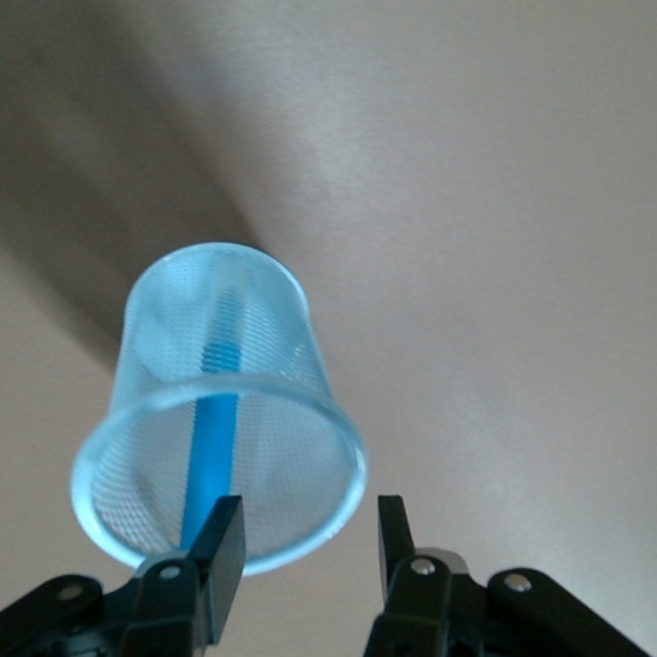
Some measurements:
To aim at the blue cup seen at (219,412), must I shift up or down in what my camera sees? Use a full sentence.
Per the wrist feed, pointing the jaws at the blue cup seen at (219,412) needs a move up.
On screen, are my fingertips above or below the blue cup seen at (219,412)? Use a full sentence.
In the camera image, the fingertips are below the blue cup seen at (219,412).
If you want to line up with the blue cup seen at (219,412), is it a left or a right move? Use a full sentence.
The lateral correction needed for the blue cup seen at (219,412) is to the left.
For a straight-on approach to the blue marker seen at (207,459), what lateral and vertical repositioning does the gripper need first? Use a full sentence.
To center the blue marker seen at (207,459) on the tool axis, the gripper moves 0.035 meters left and 0.014 meters up.
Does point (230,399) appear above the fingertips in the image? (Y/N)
Y.
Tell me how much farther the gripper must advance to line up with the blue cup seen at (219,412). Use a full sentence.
The forward offset of the blue cup seen at (219,412) from the gripper's fingertips along the gripper's axis is 0.026 meters.
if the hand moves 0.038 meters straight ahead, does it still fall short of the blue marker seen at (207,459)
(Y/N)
N
